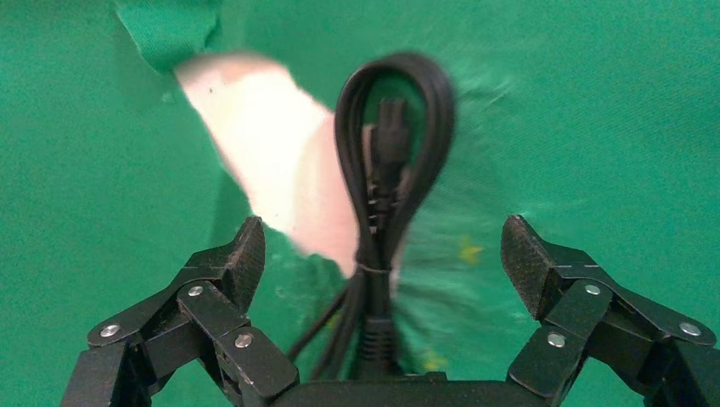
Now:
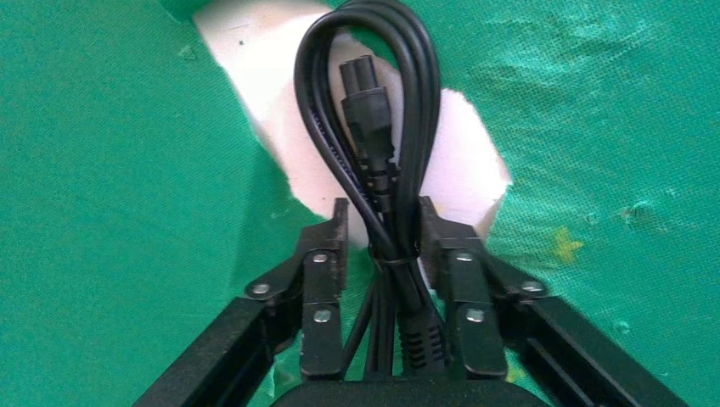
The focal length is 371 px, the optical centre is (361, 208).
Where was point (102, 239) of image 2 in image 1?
[90, 253]
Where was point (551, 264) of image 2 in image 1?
[459, 266]
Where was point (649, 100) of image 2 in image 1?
[518, 135]
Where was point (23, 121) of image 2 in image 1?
[28, 153]
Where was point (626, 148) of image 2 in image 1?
[505, 171]
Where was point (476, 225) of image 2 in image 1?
hidden
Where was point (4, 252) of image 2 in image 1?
out of view
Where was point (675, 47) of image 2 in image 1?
[530, 96]
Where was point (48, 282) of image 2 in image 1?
[40, 293]
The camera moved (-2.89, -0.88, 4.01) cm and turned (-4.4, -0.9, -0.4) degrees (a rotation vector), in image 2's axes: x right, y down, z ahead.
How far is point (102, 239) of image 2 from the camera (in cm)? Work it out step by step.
Same point in image 1: (90, 253)
Lens distortion: small
With the camera's turn undone = (90, 253) rotated by (4.4, 0.9, 0.4) degrees = (100, 222)
Shift in y = 222 - 239 = -17 px
Pixels from centre = 222 - 208 = 14 px
Depth = (focal length * move down - pixels from centre * move ahead) / shift = (371 * (-0.88) - 14 * 4.01) / (-17) = (-326.48 - 56.14) / (-17) = -382.62 / (-17) = 22.5 cm
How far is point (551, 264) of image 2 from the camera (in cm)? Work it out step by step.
Same point in image 1: (459, 266)
Lens distortion: small
With the camera's turn undone = (459, 266) rotated by (4.4, 0.9, 0.4) degrees = (464, 238)
Shift in x = 464 - 551 = -87 px
Pixels from centre = 464 - 361 = 103 px
Depth = (focal length * move right - pixels from centre * move ahead) / shift = (371 * (-2.89) - 103 * 4.01) / (-87) = (-1072.19 - 413.03) / (-87) = -1485.22 / (-87) = 17.1 cm
